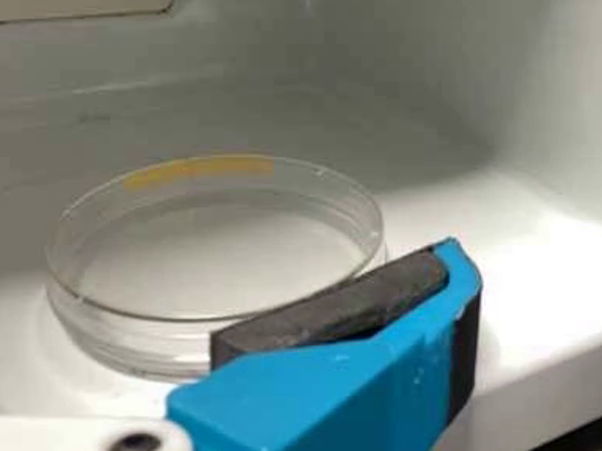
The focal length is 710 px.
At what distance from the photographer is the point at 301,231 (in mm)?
241

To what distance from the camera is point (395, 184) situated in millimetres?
290

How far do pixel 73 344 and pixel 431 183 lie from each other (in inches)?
6.00

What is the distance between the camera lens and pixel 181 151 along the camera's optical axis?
12.95 inches

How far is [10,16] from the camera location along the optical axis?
1.214 ft

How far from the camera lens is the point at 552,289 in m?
0.216

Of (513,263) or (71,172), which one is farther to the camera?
(71,172)

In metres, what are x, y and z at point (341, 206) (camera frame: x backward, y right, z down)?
(-0.245, 0.014, -0.007)

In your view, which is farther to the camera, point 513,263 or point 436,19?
point 436,19

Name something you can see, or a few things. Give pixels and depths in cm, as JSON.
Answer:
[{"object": "incubator", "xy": [565, 275], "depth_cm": 22.3}]

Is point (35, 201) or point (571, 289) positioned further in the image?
point (35, 201)

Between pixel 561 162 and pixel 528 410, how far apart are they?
10.4 cm

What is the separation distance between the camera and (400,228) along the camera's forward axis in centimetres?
25.7

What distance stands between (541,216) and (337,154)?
101mm

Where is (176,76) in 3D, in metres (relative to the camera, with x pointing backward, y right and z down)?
(-0.414, -0.071, -0.086)

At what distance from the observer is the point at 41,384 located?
0.628ft

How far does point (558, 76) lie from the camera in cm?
25.1

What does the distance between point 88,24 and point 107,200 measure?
0.175m
